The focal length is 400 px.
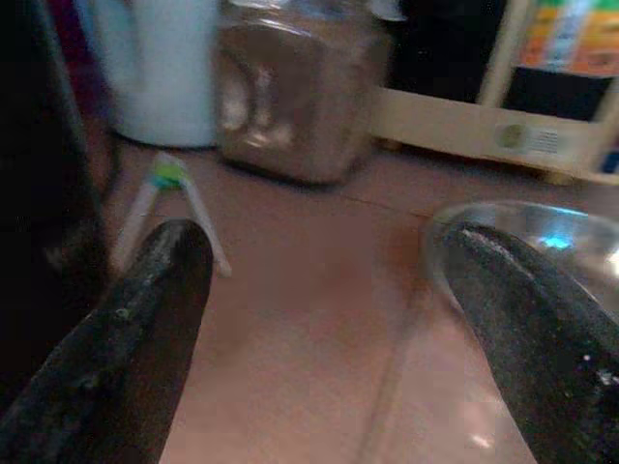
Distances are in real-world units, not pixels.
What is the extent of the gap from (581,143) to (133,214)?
333 millimetres

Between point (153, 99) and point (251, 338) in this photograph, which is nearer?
point (251, 338)

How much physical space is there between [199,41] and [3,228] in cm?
23.0

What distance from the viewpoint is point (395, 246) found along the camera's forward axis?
250mm

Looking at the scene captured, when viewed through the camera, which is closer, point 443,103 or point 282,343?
point 282,343

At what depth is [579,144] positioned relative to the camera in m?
0.30

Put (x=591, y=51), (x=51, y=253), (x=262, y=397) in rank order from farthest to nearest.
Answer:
(x=591, y=51), (x=262, y=397), (x=51, y=253)

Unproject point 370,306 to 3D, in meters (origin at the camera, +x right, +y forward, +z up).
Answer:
(0.031, 0.201, -0.039)

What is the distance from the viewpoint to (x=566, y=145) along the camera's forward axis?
30.7cm

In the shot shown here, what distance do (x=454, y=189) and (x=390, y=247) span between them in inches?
4.51

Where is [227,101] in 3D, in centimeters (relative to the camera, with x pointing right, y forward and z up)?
(-6.2, 28.7, 9.7)

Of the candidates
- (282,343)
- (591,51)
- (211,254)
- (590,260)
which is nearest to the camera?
(211,254)

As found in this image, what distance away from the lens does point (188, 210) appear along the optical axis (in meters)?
0.25

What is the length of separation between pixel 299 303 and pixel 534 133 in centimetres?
24.5

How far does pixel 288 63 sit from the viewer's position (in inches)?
9.97

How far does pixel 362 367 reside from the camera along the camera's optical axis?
0.555ft

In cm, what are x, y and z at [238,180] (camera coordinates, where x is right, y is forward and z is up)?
(-5.6, 29.9, 4.0)

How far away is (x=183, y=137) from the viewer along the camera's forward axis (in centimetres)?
33.0

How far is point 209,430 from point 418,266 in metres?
0.15

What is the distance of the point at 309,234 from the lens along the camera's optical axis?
251 millimetres

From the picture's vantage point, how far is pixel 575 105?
29.1 centimetres

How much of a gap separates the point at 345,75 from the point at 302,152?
6.0 cm

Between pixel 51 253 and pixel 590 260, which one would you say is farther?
pixel 590 260
